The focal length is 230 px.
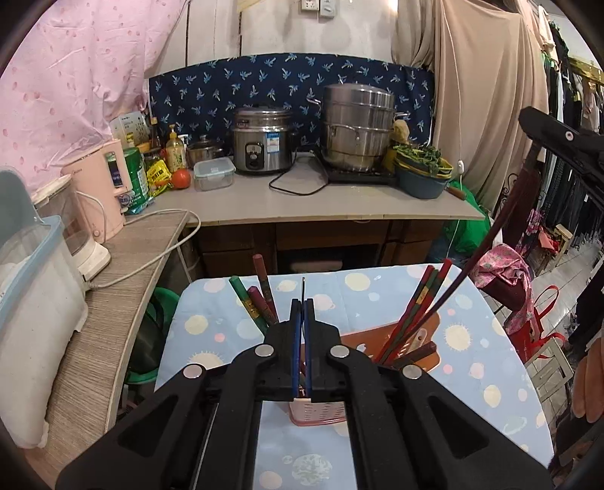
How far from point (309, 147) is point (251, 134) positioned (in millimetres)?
444

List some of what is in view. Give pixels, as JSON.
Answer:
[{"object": "thin metal rod", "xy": [303, 288]}]

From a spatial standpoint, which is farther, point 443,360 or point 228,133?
point 228,133

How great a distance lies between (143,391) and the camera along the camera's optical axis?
15.20 inches

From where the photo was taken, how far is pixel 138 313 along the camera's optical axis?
0.309 metres

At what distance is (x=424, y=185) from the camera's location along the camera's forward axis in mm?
730

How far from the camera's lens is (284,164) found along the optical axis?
2.869 feet

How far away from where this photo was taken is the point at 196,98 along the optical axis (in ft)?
2.821

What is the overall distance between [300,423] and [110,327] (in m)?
0.337

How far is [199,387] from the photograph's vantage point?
58 mm

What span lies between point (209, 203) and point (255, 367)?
692 millimetres

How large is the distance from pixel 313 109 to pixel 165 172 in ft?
2.371

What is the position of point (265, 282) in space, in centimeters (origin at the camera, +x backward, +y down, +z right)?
(-18.1, 3.0, -3.0)

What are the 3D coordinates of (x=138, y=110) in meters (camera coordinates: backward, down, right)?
(-0.772, -0.653, -0.799)

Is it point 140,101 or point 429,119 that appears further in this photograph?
point 429,119

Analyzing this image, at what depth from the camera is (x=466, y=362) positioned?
0.978 ft

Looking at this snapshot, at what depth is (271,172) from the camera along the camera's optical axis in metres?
0.863

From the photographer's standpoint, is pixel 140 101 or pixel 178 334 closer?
pixel 178 334
